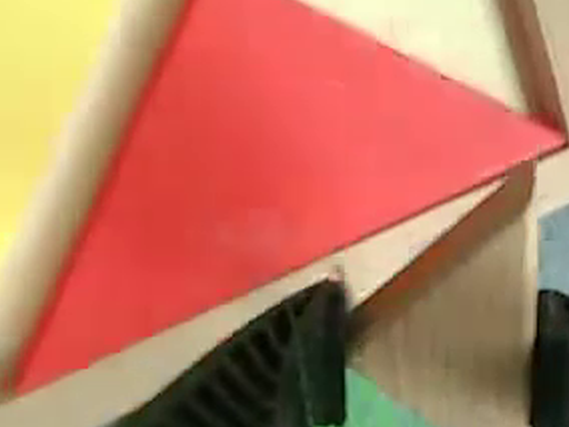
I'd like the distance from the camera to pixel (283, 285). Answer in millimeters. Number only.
148

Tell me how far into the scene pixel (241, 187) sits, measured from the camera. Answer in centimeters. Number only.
14.2

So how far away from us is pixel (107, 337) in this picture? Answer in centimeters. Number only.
14.3

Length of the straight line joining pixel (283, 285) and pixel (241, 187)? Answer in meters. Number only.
0.018

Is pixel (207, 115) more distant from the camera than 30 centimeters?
no

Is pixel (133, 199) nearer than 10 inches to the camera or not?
yes

